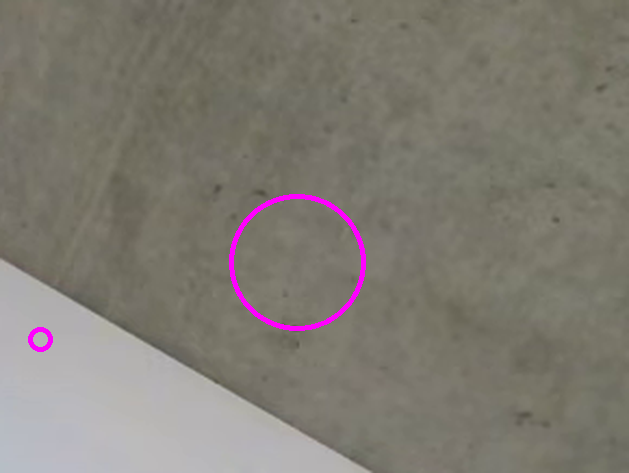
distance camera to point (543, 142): 26.1in
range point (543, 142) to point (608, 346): 6.7in
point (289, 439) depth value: 28.6in
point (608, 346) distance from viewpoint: 26.7in
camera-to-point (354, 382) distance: 28.8in
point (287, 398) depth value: 29.4in
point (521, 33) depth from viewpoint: 25.6in
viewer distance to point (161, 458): 25.4in
